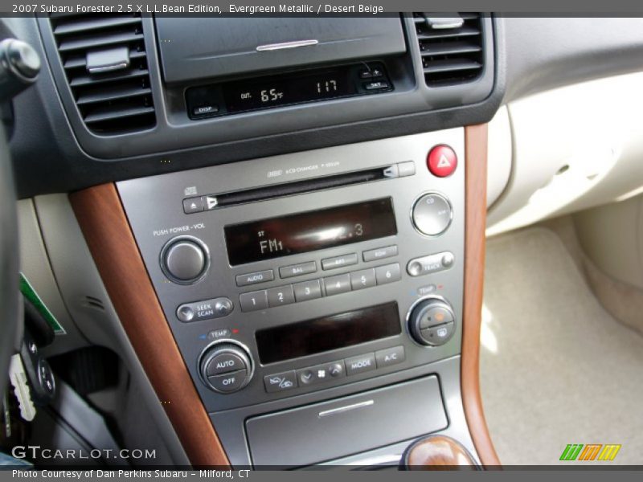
### The length of the storage compartment near (269, 42) is what?
17 cm end to end.

### How big is the cd slot near (309, 186) along its longest side?
Roughly 16 cm at its longest.

### Could you check which is nearer to the camera, the wood grain trim panel near (475, 287) or the storage compartment near (269, 42)?
The storage compartment is closer to the camera.

### Check whether the car radio near (308, 264) measures more than 10 cm from side to side.
yes

### What's the distance from my viewpoint to the cd slot near (309, 186)?
Somewhere near 67 cm.

